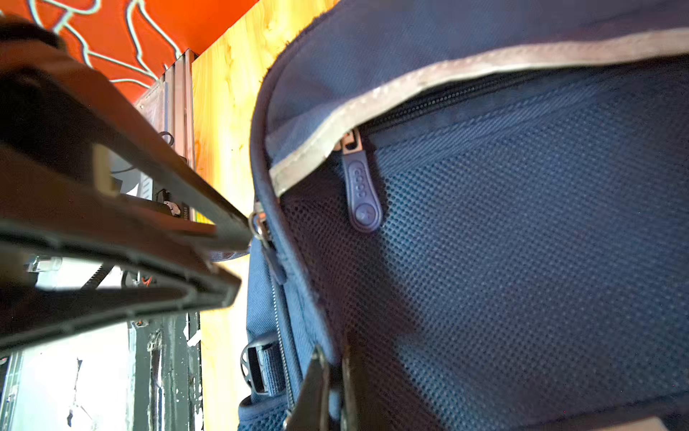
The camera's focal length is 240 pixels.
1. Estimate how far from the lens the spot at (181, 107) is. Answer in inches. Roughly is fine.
16 inches.
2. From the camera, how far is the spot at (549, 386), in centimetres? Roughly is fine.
8 centimetres.
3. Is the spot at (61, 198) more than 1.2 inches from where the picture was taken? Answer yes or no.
Yes.
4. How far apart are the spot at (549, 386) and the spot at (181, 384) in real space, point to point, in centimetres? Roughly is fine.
33 centimetres.
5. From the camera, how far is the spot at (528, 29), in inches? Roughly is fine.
3 inches.
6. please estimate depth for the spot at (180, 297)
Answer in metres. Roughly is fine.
0.08 metres.
